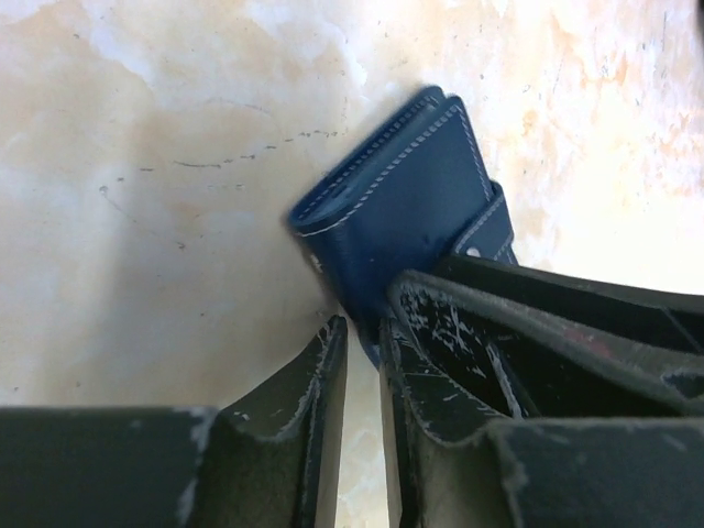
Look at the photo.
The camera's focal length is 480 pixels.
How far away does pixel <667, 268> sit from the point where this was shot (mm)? around 396 mm
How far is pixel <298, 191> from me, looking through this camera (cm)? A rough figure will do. around 14 cm
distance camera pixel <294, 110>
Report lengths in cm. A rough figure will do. around 13 cm
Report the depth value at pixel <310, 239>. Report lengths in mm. around 133 mm
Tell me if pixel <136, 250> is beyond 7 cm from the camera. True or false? true
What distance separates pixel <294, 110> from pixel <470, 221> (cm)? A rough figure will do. around 7 cm
